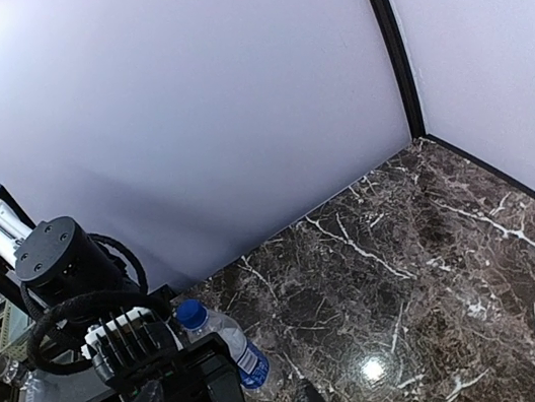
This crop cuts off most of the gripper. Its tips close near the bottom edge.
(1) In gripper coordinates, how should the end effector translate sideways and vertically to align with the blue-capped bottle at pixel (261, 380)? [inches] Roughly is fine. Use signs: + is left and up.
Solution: (-2, -12)
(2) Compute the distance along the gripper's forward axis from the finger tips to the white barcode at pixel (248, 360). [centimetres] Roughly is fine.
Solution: 23
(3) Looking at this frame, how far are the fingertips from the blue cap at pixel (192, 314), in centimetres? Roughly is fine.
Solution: 27
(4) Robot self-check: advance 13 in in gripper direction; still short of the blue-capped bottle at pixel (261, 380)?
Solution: no
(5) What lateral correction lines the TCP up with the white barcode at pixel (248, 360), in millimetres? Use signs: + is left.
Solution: -26
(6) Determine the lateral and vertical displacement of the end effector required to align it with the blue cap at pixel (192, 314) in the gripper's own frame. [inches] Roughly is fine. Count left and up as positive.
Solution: (2, -6)
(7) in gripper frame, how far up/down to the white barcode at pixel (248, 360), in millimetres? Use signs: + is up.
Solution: -248
